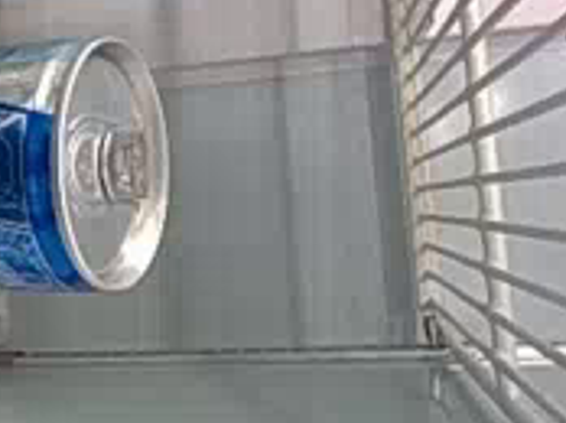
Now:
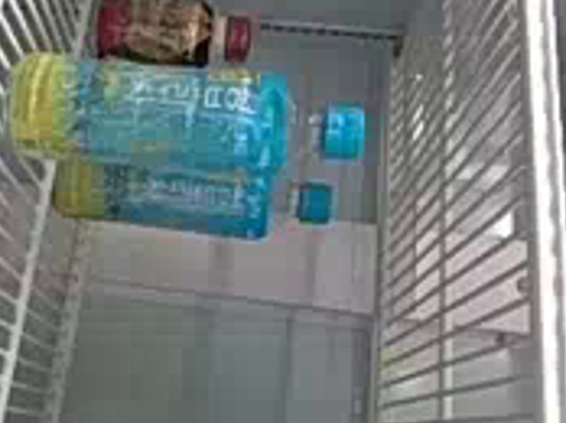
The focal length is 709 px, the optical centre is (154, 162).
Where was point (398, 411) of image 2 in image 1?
[431, 168]
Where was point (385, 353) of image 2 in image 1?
[408, 90]
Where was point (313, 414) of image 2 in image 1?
[327, 193]
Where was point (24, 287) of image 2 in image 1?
out of view
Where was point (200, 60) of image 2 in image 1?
out of view
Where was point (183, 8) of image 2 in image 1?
out of view
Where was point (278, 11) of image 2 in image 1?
out of view
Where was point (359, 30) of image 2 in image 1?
out of view
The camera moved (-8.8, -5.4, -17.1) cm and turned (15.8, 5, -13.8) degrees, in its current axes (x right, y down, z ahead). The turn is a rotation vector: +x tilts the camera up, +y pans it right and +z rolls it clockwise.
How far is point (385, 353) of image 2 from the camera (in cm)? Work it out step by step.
Match in image 1: (408, 90)
Lens distortion: small
Without the rotation = (408, 90) rotated by (-15.8, -5, 13.8) degrees = (331, 340)
Disparity in x = 331 - 385 = -54 px
Pixels from centre = 331 - 154 = 177 px
Depth = (focal length * move right - pixels from centre * move ahead) / disparity = (709 * (-8.8) - 177 * (-17.1)) / (-54) = (-6239.2 - (-3026.7)) / (-54) = -3212.5 / (-54) = 59.5 cm
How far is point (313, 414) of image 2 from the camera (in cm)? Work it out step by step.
Match in image 1: (327, 193)
Lens distortion: small
Without the rotation = (327, 193) rotated by (-15.8, -5, 13.8) degrees = (234, 428)
Disparity in x = 234 - 313 = -79 px
Pixels from centre = 234 - 154 = 80 px
Depth = (focal length * move right - pixels from centre * move ahead) / disparity = (709 * (-8.8) - 80 * (-17.1)) / (-79) = (-6239.2 - (-1368)) / (-79) = -4871.2 / (-79) = 61.7 cm
